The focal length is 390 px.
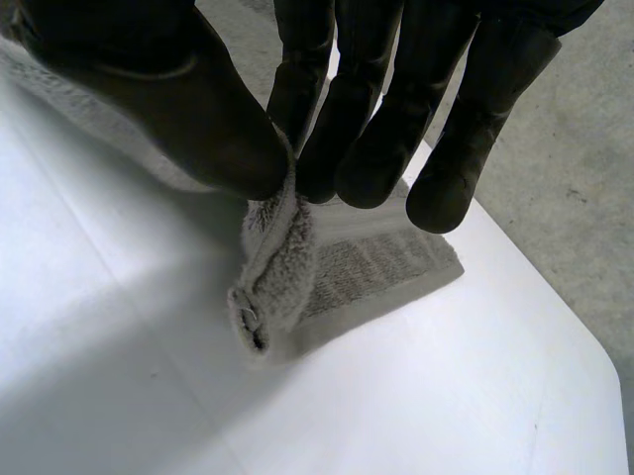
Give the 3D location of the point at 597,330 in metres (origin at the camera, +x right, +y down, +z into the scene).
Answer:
(0.416, 0.140, 0.566)

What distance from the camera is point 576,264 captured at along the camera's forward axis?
0.56 m

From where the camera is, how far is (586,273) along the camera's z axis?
1.817ft

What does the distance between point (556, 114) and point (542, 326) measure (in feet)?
0.93

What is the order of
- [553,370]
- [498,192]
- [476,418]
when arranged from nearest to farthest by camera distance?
[476,418] → [553,370] → [498,192]

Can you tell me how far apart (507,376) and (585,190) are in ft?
1.04

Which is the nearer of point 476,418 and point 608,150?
point 476,418

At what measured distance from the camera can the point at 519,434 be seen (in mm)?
324

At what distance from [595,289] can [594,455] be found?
0.26 meters

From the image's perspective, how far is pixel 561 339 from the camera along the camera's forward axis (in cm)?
48.7

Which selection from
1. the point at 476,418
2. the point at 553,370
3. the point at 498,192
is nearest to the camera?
the point at 476,418

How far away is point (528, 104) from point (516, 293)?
0.862 feet

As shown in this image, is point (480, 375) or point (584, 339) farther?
point (584, 339)

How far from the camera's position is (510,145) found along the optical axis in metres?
0.56

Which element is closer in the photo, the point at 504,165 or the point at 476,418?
the point at 476,418

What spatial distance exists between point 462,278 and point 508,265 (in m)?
0.15

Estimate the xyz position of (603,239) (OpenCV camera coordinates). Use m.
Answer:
(0.399, 0.008, 0.531)

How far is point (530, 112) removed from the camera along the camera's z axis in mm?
538

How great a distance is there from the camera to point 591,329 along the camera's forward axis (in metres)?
0.57

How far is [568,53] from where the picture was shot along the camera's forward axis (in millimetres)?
496

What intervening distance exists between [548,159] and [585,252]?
0.14 m

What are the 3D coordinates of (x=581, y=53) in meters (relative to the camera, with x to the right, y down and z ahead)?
(0.339, -0.228, 0.488)

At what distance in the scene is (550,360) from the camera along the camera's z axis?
0.43 m
